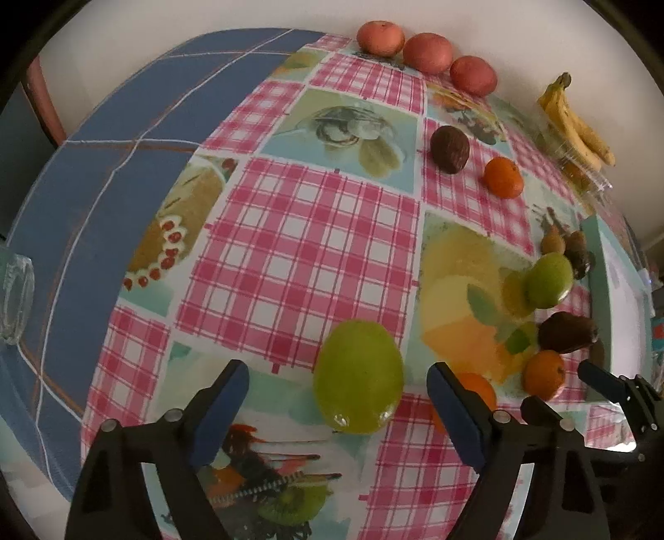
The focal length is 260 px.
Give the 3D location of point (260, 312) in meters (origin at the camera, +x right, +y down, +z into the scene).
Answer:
(-0.039, 0.010, 0.126)

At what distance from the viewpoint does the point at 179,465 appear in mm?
46

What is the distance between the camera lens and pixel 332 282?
13.6 cm

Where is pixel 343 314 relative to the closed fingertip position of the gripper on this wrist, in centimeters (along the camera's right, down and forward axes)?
(0.4, -2.3, 0.2)

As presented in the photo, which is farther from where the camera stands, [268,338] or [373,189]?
[373,189]

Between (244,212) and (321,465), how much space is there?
0.146 meters

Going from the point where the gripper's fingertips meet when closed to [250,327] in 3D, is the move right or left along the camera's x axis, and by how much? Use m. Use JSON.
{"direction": "left", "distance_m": 0.043}

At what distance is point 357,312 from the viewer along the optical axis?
13.4 centimetres

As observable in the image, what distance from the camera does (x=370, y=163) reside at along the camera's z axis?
168mm

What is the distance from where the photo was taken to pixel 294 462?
0.340 ft

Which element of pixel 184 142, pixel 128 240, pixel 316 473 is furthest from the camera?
pixel 184 142

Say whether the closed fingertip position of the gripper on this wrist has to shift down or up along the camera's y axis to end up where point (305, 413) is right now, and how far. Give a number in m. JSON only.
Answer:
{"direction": "down", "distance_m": 0.025}

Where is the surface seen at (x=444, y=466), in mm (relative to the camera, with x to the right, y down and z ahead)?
(62, 100, 112)

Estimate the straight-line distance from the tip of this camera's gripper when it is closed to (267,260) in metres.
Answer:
0.064

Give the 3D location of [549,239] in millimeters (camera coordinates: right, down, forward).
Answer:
(191, -47, 166)

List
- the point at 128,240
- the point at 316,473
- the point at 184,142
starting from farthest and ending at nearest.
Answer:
1. the point at 184,142
2. the point at 128,240
3. the point at 316,473

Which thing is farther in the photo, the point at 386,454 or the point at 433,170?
the point at 433,170

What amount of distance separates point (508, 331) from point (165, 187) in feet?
0.851

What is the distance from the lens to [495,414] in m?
0.065

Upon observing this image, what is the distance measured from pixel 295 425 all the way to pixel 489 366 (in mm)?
122

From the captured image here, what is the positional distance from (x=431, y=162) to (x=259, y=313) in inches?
6.93

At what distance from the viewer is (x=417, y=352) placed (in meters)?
0.133

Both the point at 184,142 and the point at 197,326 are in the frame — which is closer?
the point at 197,326

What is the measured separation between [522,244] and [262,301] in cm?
20.9

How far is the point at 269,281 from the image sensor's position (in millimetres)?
131

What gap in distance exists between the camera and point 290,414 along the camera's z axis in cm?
11.2

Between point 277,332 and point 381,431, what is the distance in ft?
0.242
